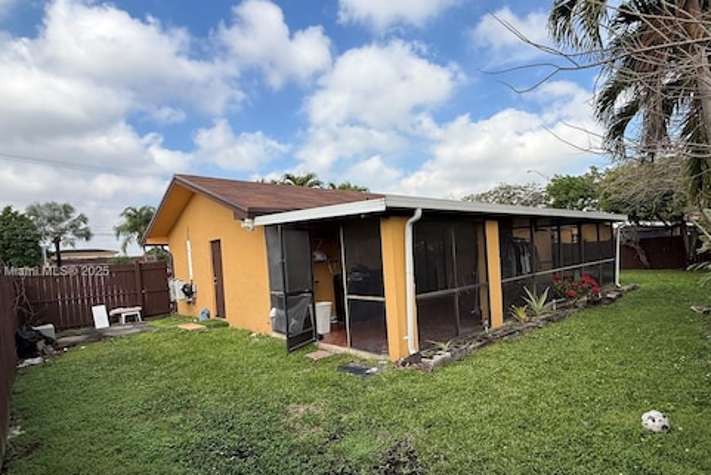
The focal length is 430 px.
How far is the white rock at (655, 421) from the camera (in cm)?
393.3
